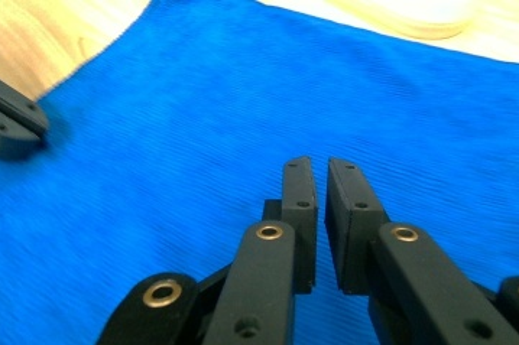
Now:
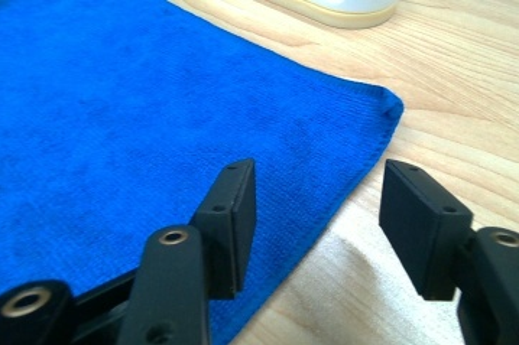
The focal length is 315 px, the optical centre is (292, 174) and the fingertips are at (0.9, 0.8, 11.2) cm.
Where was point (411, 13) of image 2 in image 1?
[487, 25]
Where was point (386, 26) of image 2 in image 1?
[462, 38]
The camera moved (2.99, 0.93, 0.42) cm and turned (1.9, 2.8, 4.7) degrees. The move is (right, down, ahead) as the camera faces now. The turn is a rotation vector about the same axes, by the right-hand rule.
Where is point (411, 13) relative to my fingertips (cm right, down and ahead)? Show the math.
Match in image 1: (487, 25)
Lens distortion: small
With the camera's turn undone = (487, 25) rotated by (-1.9, -2.8, -4.7) degrees = (452, 27)
Disparity in x = 452 - 411 = 41 px
Pixels from centre = 452 - 292 = 160 px
Depth = (focal length * move right - pixels from centre * move ahead) / disparity = (315 * 2.99 - 160 * 0.42) / 41 = (941.85 - 67.2) / 41 = 874.65 / 41 = 21.3 cm
Right of the camera = (x - centre x) * depth / focal length = (411 - 292) * 21.3 / 315 = 8.0 cm
Down from the camera = (y - centre y) * depth / focal length = (13 - 174) * 21.3 / 315 = -10.9 cm
Offset = (right, down, depth) - fingertips = (8.0, -10.9, 21.3) - (0.9, 0.8, 11.2) = (7.1, -11.7, 10.1) cm
Between the fingers? no
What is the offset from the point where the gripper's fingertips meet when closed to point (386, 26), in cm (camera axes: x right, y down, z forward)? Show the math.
Match in image 1: (462, 38)
Lens distortion: small
With the camera's turn undone = (462, 38) rotated by (-1.9, -2.8, -4.7) degrees = (430, 41)
Disparity in x = 430 - 386 = 44 px
Pixels from centre = 430 - 292 = 138 px
Depth = (focal length * move right - pixels from centre * move ahead) / disparity = (315 * 2.99 - 138 * 0.42) / 44 = (941.85 - 57.96) / 44 = 883.89 / 44 = 20.1 cm
Right of the camera = (x - centre x) * depth / focal length = (386 - 292) * 20.1 / 315 = 6.0 cm
Down from the camera = (y - centre y) * depth / focal length = (26 - 174) * 20.1 / 315 = -9.4 cm
Offset = (right, down, depth) - fingertips = (6.0, -9.4, 20.1) - (0.9, 0.8, 11.2) = (5.1, -10.2, 8.9) cm
Between the fingers? no
